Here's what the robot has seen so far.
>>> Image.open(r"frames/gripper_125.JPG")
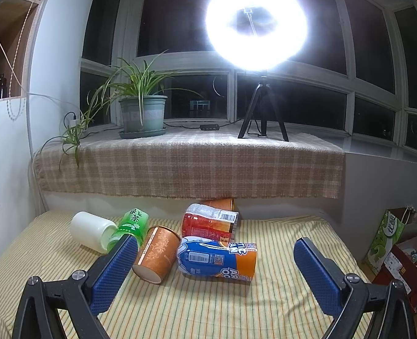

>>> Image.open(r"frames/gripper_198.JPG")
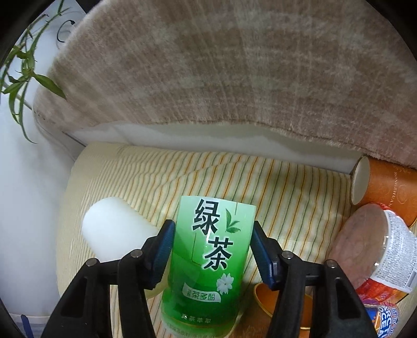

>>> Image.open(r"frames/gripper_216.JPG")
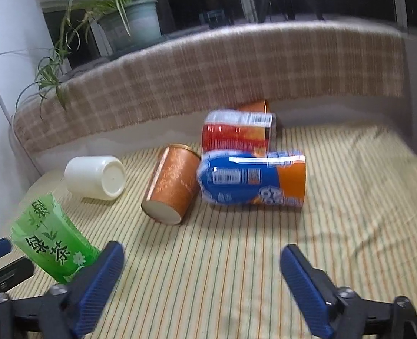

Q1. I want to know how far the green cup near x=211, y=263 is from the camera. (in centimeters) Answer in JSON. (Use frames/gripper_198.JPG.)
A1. {"answer_cm": 9.2}

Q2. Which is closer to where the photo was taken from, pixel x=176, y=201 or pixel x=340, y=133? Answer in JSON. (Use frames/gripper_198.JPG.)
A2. {"answer": "pixel x=340, y=133"}

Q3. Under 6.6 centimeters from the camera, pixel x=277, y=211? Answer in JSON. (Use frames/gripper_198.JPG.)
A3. {"answer": false}

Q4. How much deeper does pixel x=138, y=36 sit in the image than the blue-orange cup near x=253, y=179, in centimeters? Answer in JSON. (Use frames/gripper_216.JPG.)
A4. {"answer_cm": 18.3}

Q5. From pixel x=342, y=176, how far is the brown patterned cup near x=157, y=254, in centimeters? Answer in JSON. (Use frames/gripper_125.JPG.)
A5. {"answer_cm": 48.7}

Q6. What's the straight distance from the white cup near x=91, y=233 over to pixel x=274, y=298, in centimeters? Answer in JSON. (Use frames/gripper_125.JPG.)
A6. {"answer_cm": 34.8}

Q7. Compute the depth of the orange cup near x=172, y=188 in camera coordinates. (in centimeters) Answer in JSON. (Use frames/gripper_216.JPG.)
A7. {"answer_cm": 26.6}

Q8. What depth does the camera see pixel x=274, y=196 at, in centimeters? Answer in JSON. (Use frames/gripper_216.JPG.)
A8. {"answer_cm": 24.5}

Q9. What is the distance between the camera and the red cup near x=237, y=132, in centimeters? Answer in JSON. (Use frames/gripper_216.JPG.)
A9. {"answer_cm": 29.9}

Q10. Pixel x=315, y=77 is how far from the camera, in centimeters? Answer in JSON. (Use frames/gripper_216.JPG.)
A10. {"answer_cm": 34.7}

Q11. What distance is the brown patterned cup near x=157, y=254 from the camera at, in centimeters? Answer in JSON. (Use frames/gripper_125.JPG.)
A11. {"answer_cm": 27.0}

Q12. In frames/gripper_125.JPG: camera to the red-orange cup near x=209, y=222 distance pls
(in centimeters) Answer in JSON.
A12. {"answer_cm": 33.2}

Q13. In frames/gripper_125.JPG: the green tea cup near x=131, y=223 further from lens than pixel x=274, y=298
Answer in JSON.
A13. {"answer": true}

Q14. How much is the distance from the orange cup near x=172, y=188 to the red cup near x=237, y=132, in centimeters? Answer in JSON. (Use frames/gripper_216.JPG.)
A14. {"answer_cm": 11.2}

